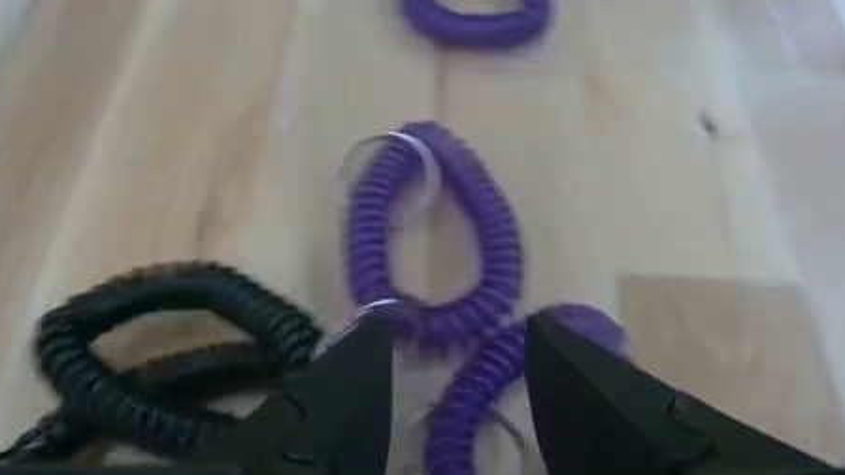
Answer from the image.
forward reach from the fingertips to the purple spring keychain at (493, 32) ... 0.089 m.
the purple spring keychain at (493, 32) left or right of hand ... Right.
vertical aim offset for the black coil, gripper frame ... Down: 0.010 m.
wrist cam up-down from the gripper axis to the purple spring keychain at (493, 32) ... Up: 0.051 m.
